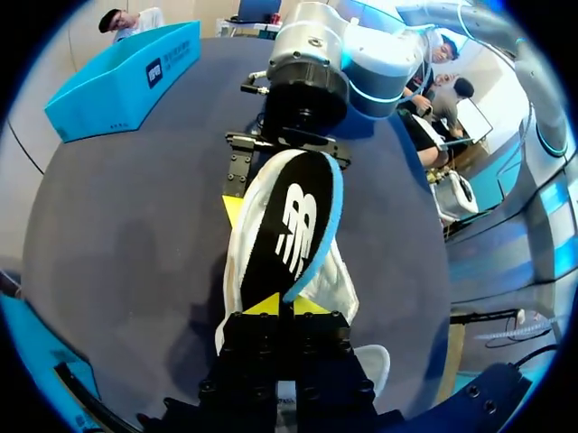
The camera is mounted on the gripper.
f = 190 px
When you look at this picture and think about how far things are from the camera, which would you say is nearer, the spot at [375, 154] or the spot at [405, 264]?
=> the spot at [405, 264]
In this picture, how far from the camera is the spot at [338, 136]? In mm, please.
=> roughly 336mm
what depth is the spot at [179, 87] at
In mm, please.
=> roughly 304mm
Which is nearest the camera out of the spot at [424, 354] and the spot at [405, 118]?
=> the spot at [424, 354]
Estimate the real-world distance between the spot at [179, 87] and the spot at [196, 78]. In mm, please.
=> roughly 57mm
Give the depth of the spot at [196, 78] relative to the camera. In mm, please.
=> roughly 328mm
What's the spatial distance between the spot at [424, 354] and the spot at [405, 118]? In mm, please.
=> roughly 1139mm
